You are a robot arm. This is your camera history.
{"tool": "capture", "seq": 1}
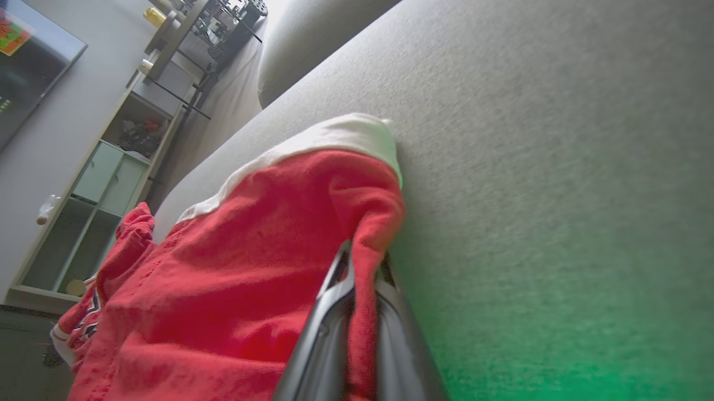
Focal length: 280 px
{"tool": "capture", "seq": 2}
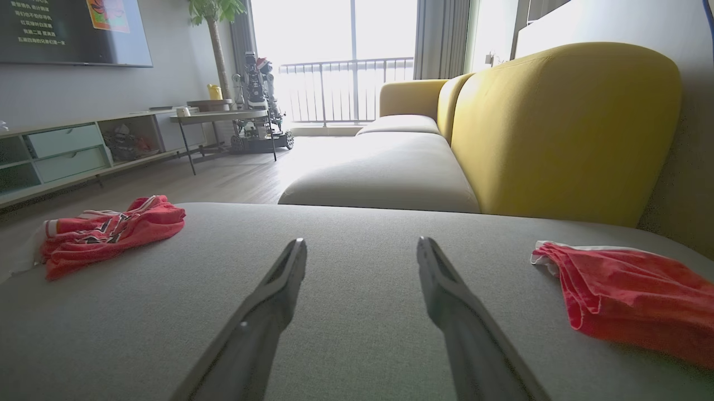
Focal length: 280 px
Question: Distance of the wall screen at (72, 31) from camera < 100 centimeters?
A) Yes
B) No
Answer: B)

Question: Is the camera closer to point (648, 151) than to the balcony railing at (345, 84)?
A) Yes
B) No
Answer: A)

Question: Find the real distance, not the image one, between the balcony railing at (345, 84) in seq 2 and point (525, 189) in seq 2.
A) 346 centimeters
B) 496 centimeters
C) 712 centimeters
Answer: A)

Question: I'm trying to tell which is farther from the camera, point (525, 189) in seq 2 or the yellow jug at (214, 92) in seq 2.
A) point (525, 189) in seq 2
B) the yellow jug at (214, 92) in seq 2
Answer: B)

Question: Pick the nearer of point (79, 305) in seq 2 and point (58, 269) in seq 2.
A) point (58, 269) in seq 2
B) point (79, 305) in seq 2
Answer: B)

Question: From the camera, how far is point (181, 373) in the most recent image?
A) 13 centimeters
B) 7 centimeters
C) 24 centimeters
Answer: C)

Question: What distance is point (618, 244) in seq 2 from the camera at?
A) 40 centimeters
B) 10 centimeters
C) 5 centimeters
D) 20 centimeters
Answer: A)

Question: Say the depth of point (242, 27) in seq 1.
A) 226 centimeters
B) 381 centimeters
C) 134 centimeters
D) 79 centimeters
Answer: A)

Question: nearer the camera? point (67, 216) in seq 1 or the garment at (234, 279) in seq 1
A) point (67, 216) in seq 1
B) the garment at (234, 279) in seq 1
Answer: B)

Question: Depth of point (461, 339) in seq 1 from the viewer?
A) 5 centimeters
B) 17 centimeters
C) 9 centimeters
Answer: C)

